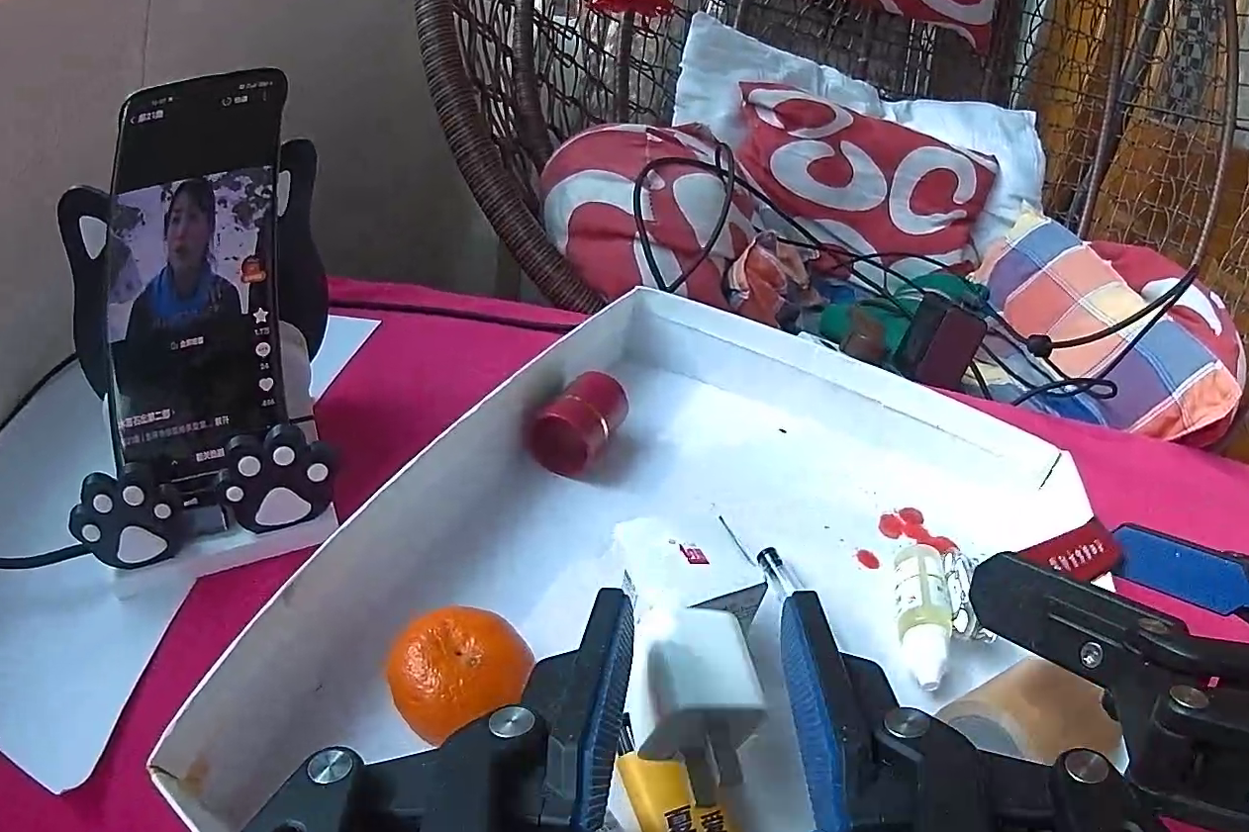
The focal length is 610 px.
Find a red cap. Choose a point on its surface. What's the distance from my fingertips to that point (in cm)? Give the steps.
Where the fingertips would meet: pixel (701, 623), depth ≈ 13.1 cm
Red cap: pixel (578, 436), depth ≈ 23.1 cm
Forward = object depth − fingertip depth = 23.1 − 13.1 = 10.0 cm
Right of the fingertips ≈ -4.8 cm
Down from the fingertips ≈ -4.6 cm
Distance = √(forward² + right² + down²) = √(10.0² + (-4.8)² + (-4.6)²) = 12.0 cm
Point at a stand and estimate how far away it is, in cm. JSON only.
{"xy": [279, 480], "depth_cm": 16.6}
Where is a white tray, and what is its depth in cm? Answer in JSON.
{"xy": [474, 451], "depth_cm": 20.9}
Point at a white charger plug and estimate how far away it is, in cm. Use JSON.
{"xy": [707, 689], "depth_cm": 12.7}
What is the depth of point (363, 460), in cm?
22.9
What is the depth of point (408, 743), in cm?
14.5
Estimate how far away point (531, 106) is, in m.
0.466
